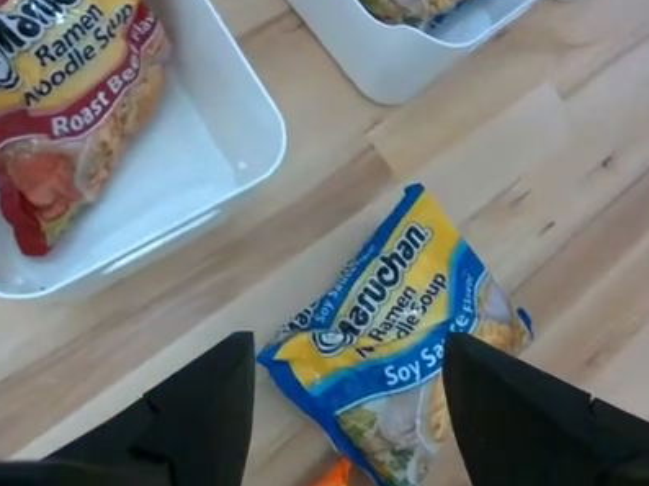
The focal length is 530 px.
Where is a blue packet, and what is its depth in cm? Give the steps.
Pixel: (402, 334)
Edges: (329, 438), (483, 262)
Size in pixels = sqrt((483 - 329)**2 + (438 - 262)**2) = 234 px
Physical size ~ 12.7 cm
Depth = focal length * physical size / size in pixels = 530 * 12.7 / 234 = 28.8 cm
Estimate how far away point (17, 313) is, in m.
0.263
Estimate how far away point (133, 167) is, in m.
0.289
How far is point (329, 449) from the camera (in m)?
0.288
